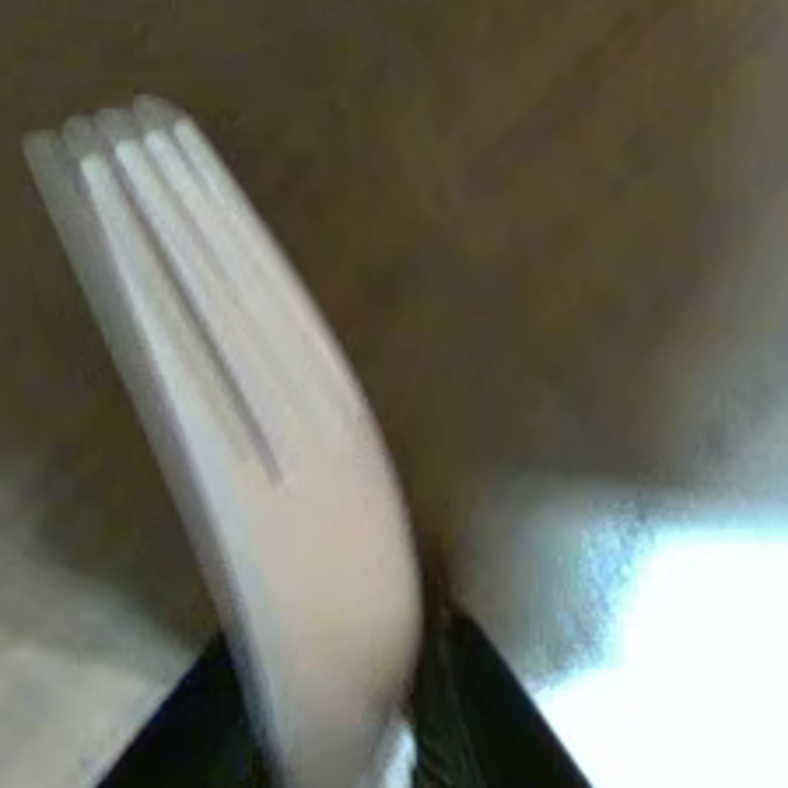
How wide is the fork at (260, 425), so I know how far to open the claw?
1.6 centimeters
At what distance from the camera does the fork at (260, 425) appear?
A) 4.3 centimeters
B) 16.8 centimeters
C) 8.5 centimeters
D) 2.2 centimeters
C) 8.5 centimeters
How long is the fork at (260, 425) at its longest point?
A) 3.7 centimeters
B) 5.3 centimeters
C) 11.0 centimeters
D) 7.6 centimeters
B) 5.3 centimeters
